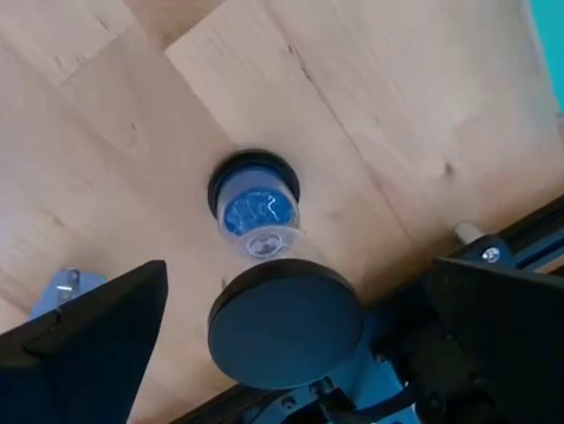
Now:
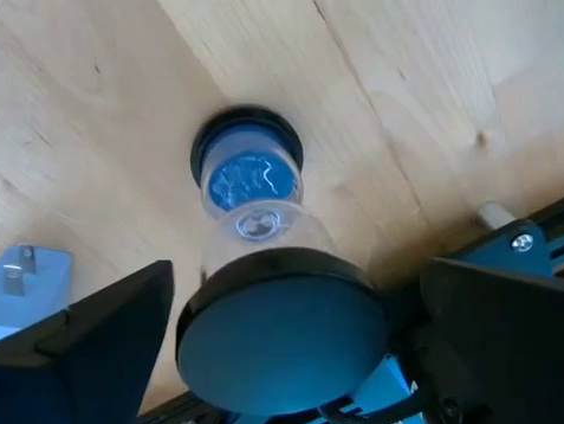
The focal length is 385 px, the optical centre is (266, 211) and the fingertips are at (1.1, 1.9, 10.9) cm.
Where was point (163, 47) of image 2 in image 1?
[185, 108]
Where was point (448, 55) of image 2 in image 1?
[414, 103]
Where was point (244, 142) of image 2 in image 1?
[251, 180]
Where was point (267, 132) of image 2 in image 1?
[270, 171]
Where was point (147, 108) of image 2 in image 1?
[171, 155]
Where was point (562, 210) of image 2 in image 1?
[524, 227]
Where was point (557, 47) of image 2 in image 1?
[503, 94]
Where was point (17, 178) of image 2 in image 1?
[65, 215]
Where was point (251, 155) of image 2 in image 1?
[257, 191]
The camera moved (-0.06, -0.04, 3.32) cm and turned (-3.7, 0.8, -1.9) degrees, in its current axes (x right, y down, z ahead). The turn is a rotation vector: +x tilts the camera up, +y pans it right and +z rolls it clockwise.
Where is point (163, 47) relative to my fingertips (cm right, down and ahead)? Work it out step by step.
Match in image 1: (185, 108)
Lens distortion: small
Without the rotation = (185, 108) rotated by (3.7, -0.8, 1.9) degrees = (182, 78)
Parallax in y = 78 - 47 = 31 px
Pixels from centre = 78 - 211 = -133 px
Depth = (focal length * move down - pixels from centre * move ahead) / parallax = (385 * (-0.04) - (-133) * 3.32) / 31 = (-15.4 - (-441.56)) / 31 = 426.16 / 31 = 13.7 cm
Right of the camera = (x - centre x) * depth / focal length = (163 - 266) * 13.7 / 385 = -3.7 cm
Down from the camera = (y - centre y) * depth / focal length = (47 - 211) * 13.7 / 385 = -5.8 cm
From the fingertips = (right, down, depth) - fingertips = (-3.7, -5.8, 13.7) - (1.1, 1.9, 10.9) = (-4.8, -7.7, 2.8) cm
Is that point where the fingertips would close? no
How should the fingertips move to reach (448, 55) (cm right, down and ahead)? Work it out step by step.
Match in image 1: (414, 103)
Lens distortion: small
Without the rotation = (414, 103) rotated by (3.7, -0.8, 1.9) degrees = (415, 81)
Parallax in x = 415 - 448 = -33 px
Pixels from centre = 415 - 266 = 149 px
Depth = (focal length * move right - pixels from centre * move ahead) / parallax = (385 * (-0.06) - 149 * 3.32) / (-33) = (-23.1 - 494.68) / (-33) = -517.78 / (-33) = 15.7 cm
Right of the camera = (x - centre x) * depth / focal length = (448 - 266) * 15.7 / 385 = 7.4 cm
Down from the camera = (y - centre y) * depth / focal length = (55 - 211) * 15.7 / 385 = -6.4 cm
From the fingertips = (right, down, depth) - fingertips = (7.4, -6.4, 15.7) - (1.1, 1.9, 10.9) = (6.3, -8.3, 4.8) cm
Is that point where the fingertips would close? no
